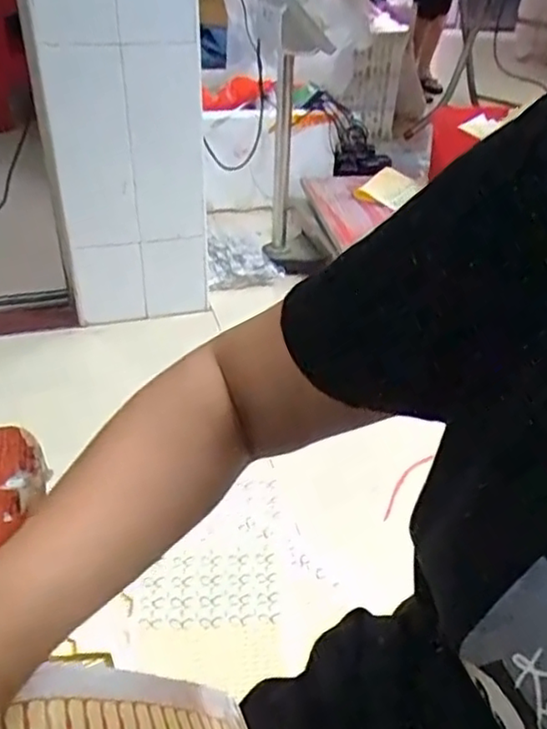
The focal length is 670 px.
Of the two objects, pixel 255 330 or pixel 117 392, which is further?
pixel 117 392

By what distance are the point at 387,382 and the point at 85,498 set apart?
0.157m

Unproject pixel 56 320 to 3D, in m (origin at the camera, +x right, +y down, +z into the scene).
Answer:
(-0.532, -0.109, 1.652)

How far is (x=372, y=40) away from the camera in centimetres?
257.7

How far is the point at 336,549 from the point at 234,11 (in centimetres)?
193.8

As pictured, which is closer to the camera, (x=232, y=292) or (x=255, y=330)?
(x=255, y=330)

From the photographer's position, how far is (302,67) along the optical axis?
2.162 metres

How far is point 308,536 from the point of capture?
1035 millimetres

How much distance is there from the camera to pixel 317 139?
208.9 cm

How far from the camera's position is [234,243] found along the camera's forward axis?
1900 millimetres

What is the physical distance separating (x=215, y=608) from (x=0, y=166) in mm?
1389

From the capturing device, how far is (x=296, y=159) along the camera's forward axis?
6.657ft

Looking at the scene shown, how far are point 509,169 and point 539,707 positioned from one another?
219 millimetres

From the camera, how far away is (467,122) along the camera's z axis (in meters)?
2.123

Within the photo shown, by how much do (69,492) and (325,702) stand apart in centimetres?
19.6

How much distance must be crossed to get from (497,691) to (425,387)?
0.138 m

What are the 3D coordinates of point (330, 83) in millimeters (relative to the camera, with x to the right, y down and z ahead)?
(200, -987, 2324)

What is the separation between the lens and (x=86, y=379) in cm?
156.1

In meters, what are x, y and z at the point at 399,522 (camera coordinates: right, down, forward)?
(0.204, 0.254, 1.077)

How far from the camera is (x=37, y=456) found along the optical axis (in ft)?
1.396

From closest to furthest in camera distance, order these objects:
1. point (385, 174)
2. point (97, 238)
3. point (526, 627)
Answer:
point (526, 627), point (97, 238), point (385, 174)

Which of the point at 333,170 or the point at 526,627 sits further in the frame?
the point at 333,170

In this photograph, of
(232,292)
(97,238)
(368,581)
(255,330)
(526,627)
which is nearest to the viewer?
(526,627)
